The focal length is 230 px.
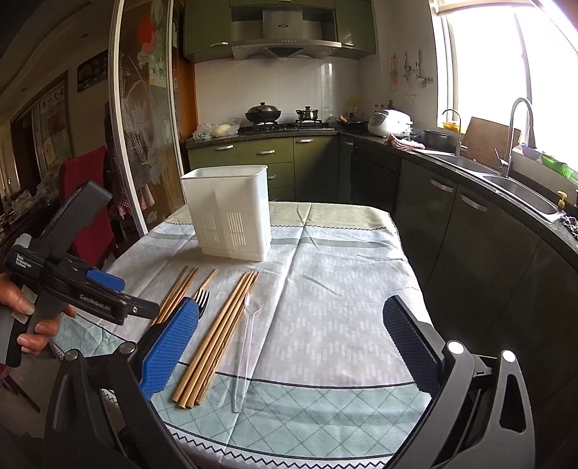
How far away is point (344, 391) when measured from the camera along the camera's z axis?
0.194m

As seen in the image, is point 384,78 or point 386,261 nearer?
point 386,261

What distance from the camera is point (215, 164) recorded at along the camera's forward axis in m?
1.751

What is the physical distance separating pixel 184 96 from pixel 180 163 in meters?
0.700

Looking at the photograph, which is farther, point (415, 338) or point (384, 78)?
point (384, 78)

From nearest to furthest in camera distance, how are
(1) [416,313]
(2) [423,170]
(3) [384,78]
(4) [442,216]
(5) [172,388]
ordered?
(5) [172,388]
(1) [416,313]
(4) [442,216]
(2) [423,170]
(3) [384,78]

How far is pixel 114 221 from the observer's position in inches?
67.85

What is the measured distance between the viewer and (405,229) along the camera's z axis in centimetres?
109.8

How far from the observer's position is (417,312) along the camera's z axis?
0.276 metres

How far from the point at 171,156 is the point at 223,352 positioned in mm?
1529

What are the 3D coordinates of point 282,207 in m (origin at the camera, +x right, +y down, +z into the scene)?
(-0.018, -0.071, 0.599)

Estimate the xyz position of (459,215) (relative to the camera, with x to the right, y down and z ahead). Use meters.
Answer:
(0.653, -0.077, 0.693)

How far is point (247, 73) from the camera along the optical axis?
6.010 feet

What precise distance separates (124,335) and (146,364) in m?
0.287

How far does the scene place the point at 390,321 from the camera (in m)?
0.103

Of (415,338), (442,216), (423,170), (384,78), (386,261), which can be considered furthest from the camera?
(384,78)

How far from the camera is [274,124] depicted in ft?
6.200

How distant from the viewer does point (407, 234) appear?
108.3cm

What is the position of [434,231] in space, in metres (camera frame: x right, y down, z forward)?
(0.645, -0.016, 0.862)

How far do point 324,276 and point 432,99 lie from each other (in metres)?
1.693

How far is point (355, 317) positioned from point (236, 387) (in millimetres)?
176

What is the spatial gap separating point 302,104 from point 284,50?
64.2cm
